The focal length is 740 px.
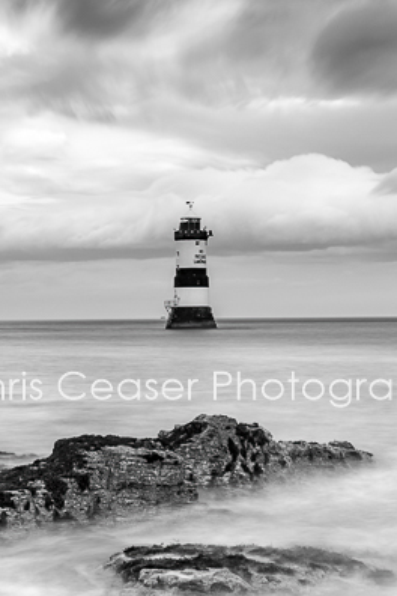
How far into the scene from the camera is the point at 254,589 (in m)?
9.35

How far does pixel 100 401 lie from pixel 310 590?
819 inches

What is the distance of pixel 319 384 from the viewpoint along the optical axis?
127 ft

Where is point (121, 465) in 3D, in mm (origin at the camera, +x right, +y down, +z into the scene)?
(-1519, 3311, 14180)

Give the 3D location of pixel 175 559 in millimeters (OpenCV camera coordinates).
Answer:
(-323, 3637, 9912)

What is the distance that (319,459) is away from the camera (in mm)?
17117

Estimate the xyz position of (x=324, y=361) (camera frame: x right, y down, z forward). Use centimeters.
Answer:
(991, 521, 5829)

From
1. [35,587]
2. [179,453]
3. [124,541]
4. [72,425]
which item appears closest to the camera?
[35,587]

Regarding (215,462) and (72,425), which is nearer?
(215,462)

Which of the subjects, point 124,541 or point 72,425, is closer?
point 124,541

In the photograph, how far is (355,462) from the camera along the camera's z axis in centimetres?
1767

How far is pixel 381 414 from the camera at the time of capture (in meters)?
26.4

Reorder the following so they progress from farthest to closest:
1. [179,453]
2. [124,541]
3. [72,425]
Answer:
1. [72,425]
2. [179,453]
3. [124,541]

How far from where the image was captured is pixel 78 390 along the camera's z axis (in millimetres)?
34468

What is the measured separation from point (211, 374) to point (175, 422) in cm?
1992

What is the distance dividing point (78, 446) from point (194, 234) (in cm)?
6249

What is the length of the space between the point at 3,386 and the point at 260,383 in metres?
13.2

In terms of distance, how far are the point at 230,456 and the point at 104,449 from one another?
2.83 meters

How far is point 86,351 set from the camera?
244 feet

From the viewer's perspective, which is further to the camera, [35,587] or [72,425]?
[72,425]

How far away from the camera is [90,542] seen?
465 inches

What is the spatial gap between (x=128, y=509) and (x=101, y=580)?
359cm

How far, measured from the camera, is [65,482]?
13.4 meters
